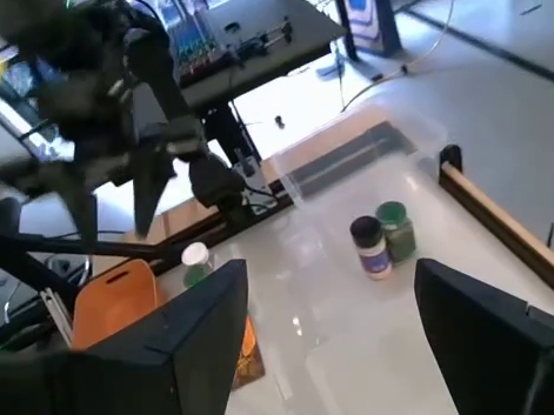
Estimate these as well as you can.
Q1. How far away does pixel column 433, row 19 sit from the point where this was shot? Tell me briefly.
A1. Pixel column 433, row 19 lies at roughly 277.4 centimeters from the camera.

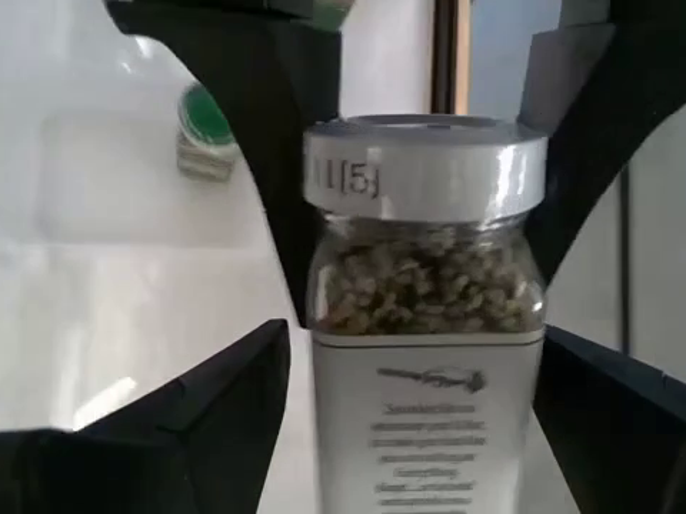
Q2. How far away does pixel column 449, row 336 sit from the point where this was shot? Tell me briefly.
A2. Pixel column 449, row 336 lies at roughly 8.7 centimeters from the camera.

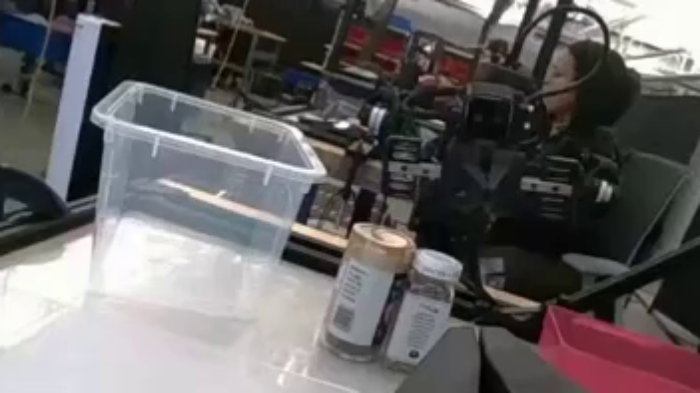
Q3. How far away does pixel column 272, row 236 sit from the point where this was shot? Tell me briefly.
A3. Pixel column 272, row 236 lies at roughly 56.0 centimeters from the camera.

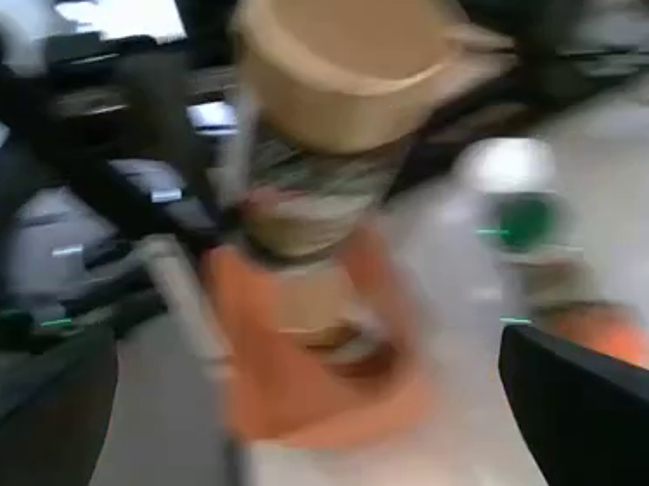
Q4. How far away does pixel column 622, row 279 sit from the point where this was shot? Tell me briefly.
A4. Pixel column 622, row 279 lies at roughly 42.6 centimeters from the camera.

